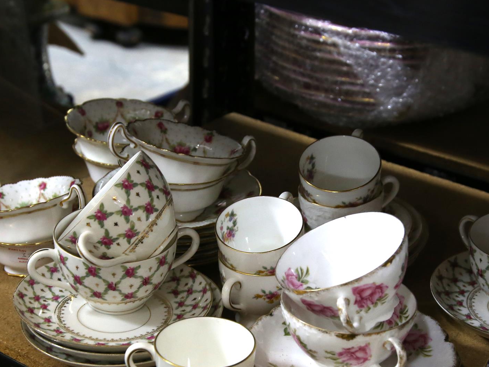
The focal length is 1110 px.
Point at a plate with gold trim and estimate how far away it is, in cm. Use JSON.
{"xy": [127, 328], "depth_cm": 87.4}
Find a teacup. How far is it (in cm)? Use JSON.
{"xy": [109, 278], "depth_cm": 84.3}
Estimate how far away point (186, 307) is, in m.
0.897
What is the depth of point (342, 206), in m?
0.928
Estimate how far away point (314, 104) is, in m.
1.191
